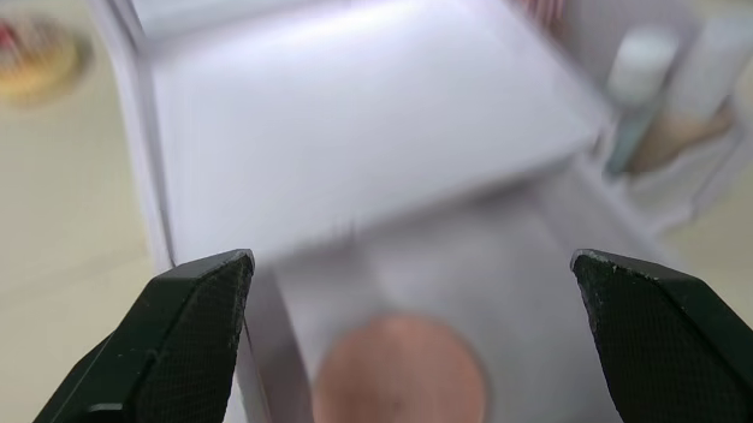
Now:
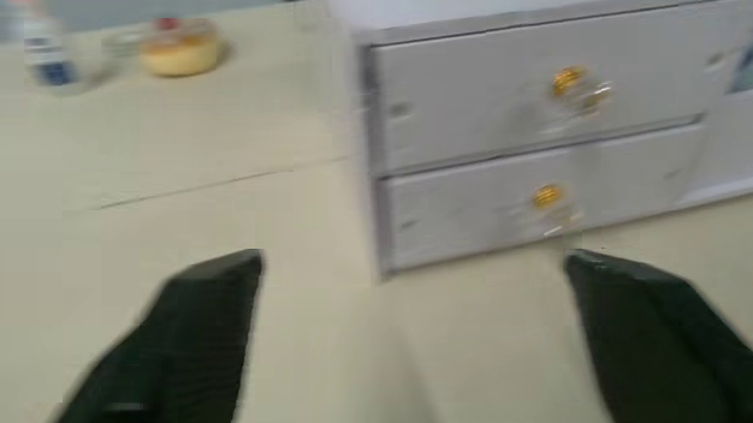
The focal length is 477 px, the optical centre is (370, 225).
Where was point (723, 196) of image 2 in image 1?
hidden
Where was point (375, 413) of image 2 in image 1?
out of view
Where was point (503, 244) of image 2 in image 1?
hidden
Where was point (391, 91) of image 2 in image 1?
hidden
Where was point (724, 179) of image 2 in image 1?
hidden
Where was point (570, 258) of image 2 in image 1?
on the gripper
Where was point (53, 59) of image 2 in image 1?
out of view
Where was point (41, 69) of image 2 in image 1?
out of view
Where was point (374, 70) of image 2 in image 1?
hidden
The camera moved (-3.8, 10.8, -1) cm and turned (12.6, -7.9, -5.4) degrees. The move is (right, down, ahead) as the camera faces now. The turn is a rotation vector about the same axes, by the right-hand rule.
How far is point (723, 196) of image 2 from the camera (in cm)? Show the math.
In image 1: hidden, so can't triangulate
Depth by eye ~ 24.7 cm
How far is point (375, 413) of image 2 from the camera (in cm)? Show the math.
In image 1: out of view, so can't triangulate
Depth by eye ~ 18.1 cm
